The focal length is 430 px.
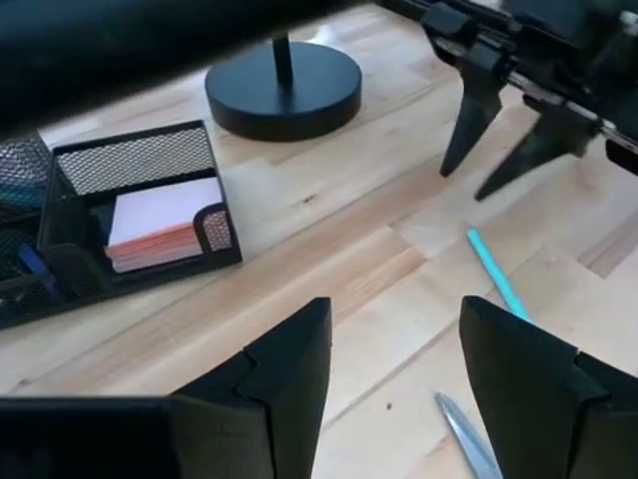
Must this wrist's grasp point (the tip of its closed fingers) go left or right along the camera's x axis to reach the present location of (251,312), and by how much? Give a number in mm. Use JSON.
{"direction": "left", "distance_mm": 62}

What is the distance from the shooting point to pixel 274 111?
38.3 cm

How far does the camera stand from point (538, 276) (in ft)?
0.910

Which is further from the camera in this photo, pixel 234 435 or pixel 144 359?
pixel 144 359

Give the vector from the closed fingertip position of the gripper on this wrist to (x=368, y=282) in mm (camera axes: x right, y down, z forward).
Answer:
(13, 8, 174)

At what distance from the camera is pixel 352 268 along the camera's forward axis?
0.956ft

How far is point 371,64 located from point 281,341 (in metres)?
0.471

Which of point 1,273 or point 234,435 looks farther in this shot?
point 1,273

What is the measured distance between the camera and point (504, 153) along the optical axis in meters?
0.370

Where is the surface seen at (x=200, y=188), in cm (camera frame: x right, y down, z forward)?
(-9.0, -3.9, 33.9)

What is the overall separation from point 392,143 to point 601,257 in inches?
7.64

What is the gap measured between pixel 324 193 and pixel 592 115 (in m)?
0.191

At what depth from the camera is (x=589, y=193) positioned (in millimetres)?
330

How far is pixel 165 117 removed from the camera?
1.404ft

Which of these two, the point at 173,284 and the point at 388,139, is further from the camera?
the point at 388,139

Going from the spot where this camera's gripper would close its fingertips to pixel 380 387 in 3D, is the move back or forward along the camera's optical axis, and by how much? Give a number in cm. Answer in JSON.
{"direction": "forward", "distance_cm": 12.5}

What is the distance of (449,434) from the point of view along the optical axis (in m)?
0.213

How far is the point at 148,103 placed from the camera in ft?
1.469

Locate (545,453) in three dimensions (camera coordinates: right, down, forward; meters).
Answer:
(0.036, 0.034, 0.064)

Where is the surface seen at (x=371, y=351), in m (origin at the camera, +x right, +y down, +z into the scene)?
(0.031, 0.065, 0.248)

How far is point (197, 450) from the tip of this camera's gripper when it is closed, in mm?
76

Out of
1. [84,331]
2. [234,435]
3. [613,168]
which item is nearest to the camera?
[234,435]

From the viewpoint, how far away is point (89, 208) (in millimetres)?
339

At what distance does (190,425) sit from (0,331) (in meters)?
0.296

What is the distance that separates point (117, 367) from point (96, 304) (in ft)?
0.169

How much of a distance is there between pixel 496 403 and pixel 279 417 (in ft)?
0.149

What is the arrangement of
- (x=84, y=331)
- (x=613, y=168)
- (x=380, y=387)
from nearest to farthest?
(x=380, y=387) → (x=84, y=331) → (x=613, y=168)
